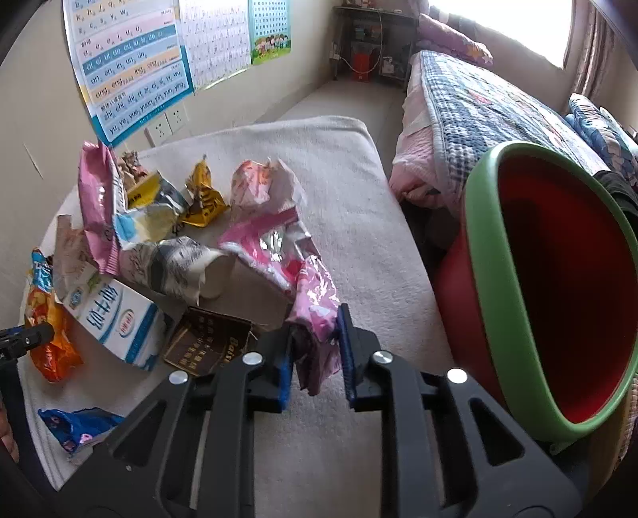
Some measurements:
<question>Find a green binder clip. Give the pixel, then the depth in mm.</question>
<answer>Can't see any green binder clip.</answer>
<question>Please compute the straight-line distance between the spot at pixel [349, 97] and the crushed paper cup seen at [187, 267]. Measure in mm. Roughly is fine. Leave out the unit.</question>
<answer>1802</answer>
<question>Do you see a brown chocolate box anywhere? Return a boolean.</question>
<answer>True</answer>
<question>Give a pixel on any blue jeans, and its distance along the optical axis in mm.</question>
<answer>Can't see any blue jeans.</answer>
